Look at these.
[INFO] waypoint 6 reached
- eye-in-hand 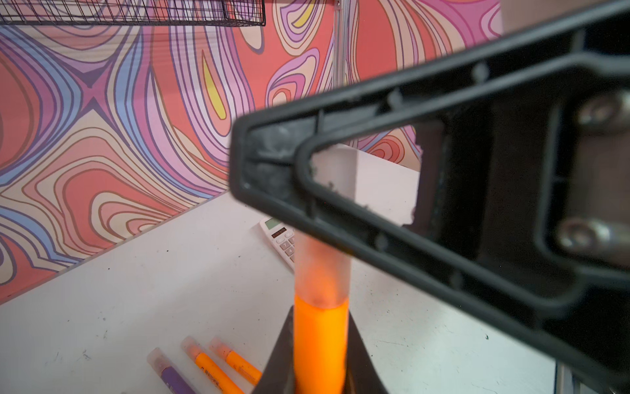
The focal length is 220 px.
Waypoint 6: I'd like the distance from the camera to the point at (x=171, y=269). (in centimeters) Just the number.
43.5

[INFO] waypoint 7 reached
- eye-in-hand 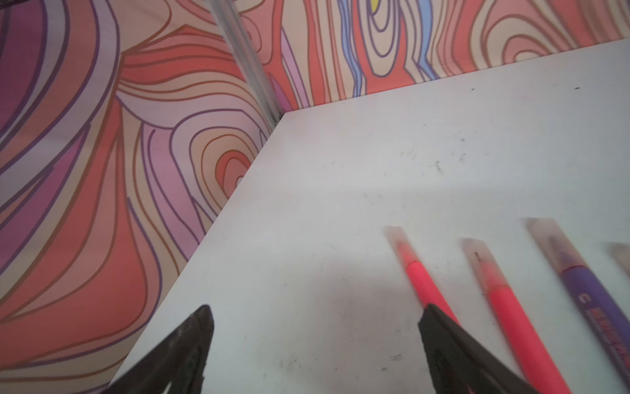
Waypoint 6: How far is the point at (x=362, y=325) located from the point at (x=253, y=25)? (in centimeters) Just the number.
62.8

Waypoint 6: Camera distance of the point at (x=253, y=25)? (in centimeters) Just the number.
51.5

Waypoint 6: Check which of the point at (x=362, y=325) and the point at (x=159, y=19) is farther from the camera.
point at (x=159, y=19)

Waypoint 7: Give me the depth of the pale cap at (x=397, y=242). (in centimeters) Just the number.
20.5

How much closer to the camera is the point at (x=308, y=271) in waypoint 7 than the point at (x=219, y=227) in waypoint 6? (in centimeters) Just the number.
29.7

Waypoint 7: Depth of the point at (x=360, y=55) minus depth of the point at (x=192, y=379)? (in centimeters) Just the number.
34.2

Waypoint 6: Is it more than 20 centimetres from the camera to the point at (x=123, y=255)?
Yes.

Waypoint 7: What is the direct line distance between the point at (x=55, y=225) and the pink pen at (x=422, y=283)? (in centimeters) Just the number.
37.4

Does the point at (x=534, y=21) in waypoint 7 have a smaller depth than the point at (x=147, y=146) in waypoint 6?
Yes.

